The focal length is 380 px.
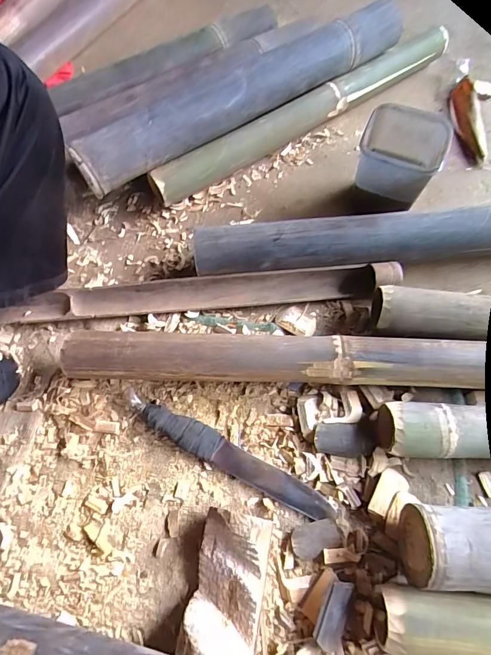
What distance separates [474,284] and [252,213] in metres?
0.34

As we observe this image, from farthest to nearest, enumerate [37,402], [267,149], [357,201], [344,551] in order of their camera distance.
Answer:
1. [267,149]
2. [357,201]
3. [37,402]
4. [344,551]

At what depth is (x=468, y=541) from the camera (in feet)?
1.14

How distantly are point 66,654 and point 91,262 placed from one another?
0.47m

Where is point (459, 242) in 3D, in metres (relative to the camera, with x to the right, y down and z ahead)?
(0.285, -0.112, 0.503)

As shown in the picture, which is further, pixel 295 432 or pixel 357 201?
pixel 357 201

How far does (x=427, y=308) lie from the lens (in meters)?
0.46

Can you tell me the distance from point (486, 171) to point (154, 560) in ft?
2.36

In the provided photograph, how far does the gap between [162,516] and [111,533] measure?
0.06m

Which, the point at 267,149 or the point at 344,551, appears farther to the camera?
the point at 267,149

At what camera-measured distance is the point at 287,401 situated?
1.587ft

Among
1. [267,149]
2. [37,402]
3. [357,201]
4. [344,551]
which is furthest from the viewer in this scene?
[267,149]

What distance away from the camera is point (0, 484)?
45.1cm

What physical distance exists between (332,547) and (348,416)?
5.63 inches

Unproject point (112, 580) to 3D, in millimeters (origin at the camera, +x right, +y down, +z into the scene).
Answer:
(-145, 276, 413)

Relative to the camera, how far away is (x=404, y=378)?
0.44 meters

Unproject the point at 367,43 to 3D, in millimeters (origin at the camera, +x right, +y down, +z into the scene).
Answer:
(187, -437, 583)

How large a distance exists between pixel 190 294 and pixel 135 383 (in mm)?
145

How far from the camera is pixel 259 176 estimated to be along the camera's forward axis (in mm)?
633

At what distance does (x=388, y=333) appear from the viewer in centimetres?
47.7

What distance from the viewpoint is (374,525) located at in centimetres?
42.7

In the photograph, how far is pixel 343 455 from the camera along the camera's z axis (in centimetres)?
44.7

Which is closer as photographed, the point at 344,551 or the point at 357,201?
the point at 344,551
